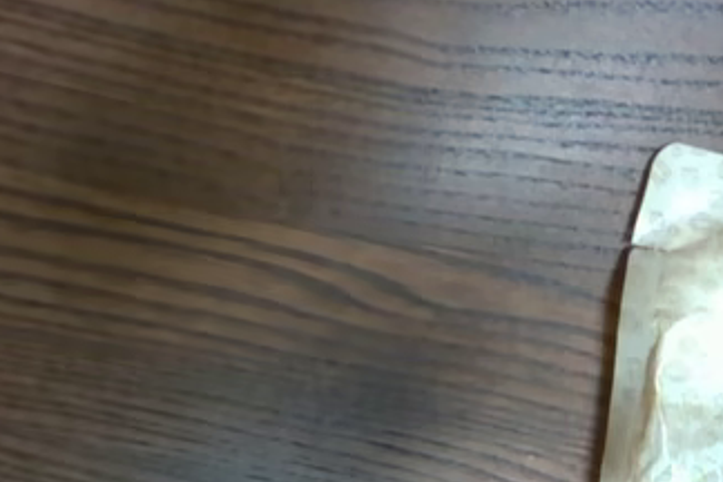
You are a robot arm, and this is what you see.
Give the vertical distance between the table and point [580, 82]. 0.0 cm.
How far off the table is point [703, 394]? 1.6 cm.
